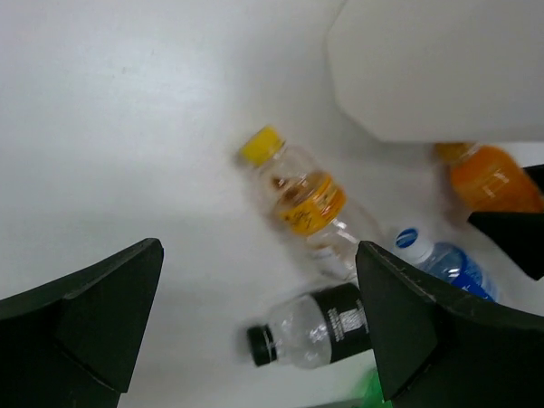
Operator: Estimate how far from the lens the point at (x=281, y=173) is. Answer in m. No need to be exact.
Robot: Roughly 0.29m.
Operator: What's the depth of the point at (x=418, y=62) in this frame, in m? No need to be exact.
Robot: It's 0.22m away.
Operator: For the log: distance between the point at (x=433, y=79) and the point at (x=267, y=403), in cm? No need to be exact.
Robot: Straight line: 30cm.
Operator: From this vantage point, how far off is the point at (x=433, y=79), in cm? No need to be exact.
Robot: 22cm from the camera.
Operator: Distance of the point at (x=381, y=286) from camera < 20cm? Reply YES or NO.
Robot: YES
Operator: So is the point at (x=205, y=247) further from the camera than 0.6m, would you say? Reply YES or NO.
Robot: NO
